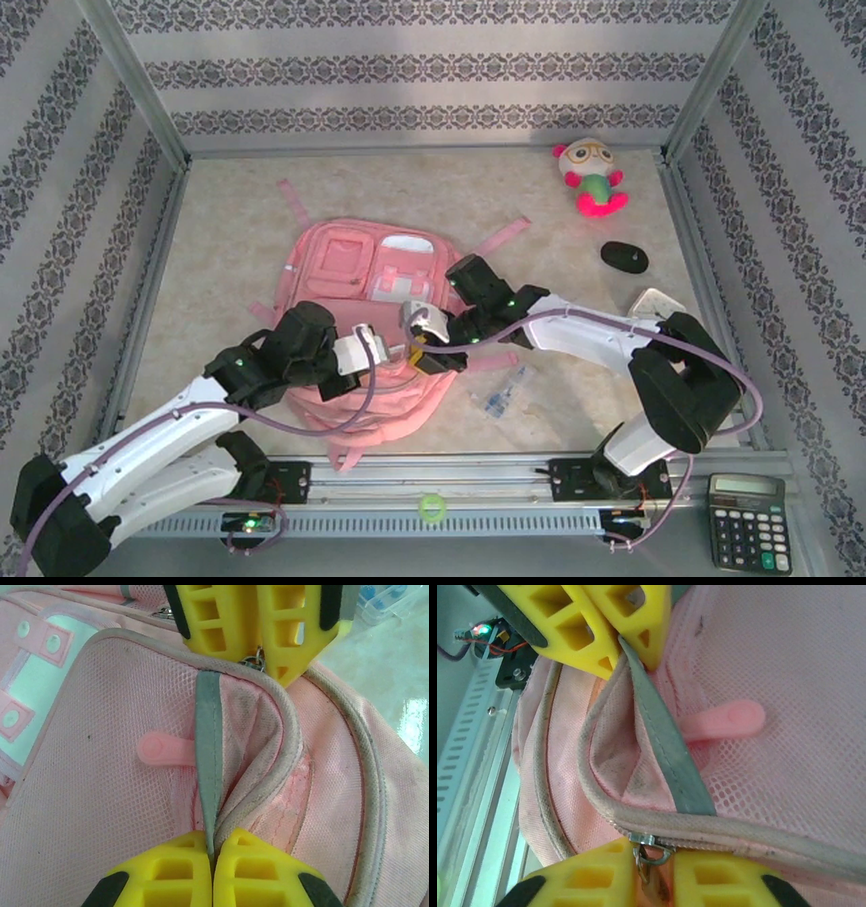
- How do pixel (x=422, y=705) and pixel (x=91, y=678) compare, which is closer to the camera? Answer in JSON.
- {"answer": "pixel (x=91, y=678)"}
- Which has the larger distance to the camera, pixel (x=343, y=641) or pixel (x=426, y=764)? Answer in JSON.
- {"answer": "pixel (x=343, y=641)"}
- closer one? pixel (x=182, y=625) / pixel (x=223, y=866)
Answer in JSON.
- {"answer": "pixel (x=223, y=866)"}
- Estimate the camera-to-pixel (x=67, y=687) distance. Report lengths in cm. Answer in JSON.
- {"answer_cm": 12.8}
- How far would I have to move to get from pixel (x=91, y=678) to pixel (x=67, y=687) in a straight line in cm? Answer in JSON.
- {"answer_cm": 1.6}
